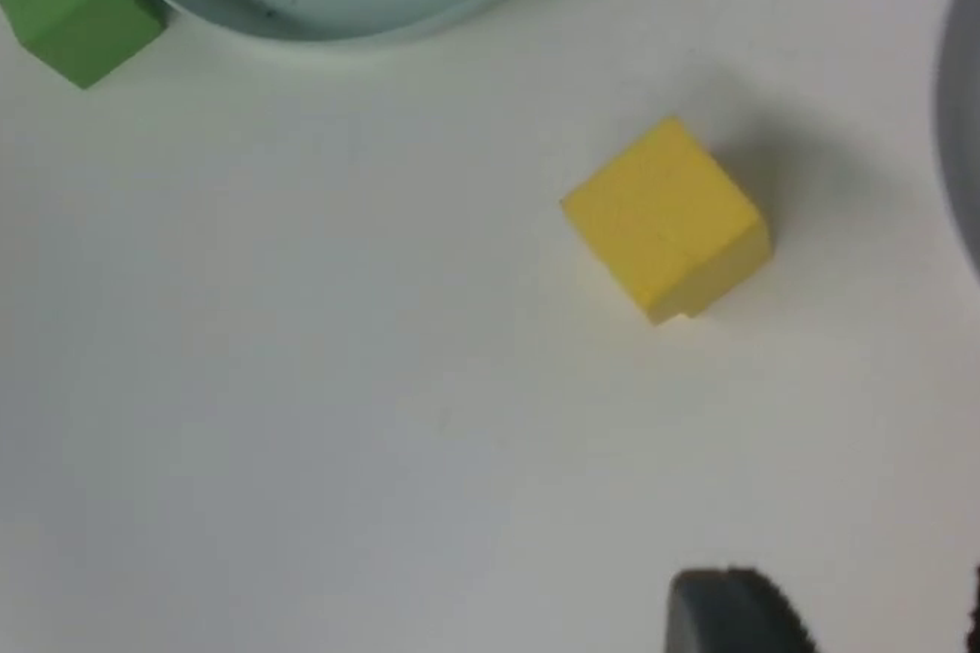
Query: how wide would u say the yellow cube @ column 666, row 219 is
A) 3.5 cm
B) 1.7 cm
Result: A
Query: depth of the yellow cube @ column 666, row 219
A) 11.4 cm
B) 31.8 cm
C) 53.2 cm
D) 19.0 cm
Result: B
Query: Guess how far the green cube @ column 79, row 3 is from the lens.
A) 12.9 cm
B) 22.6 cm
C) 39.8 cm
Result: C
